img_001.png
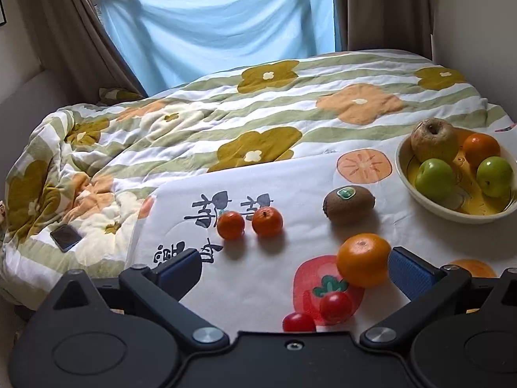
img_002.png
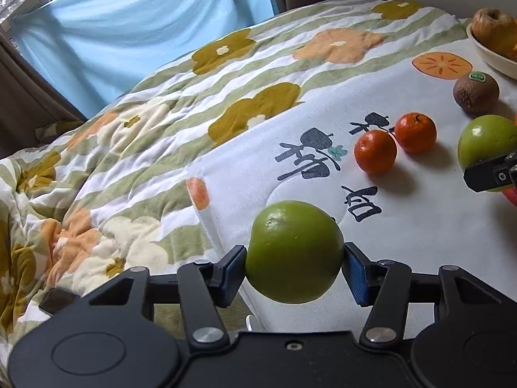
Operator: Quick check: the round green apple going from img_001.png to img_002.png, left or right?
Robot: Left
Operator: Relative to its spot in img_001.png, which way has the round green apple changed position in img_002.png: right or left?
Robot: Left
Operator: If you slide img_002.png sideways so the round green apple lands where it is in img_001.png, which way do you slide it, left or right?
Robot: Right
